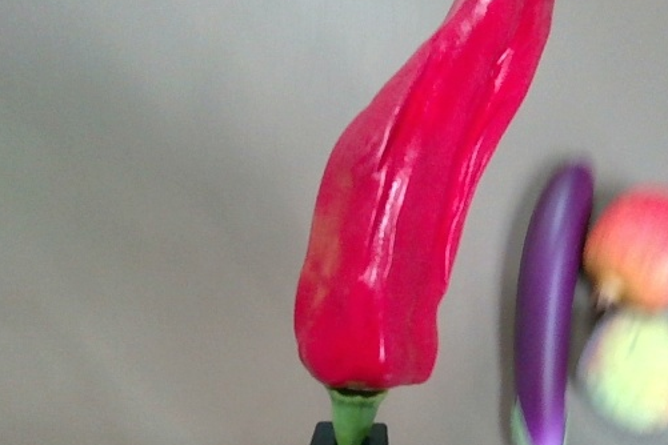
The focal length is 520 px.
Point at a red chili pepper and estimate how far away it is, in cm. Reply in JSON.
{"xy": [407, 165], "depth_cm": 11.1}
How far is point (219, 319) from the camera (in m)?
0.411
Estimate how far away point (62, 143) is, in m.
0.420
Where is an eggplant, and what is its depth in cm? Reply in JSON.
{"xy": [548, 272], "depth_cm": 34.6}
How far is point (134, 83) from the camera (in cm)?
41.1
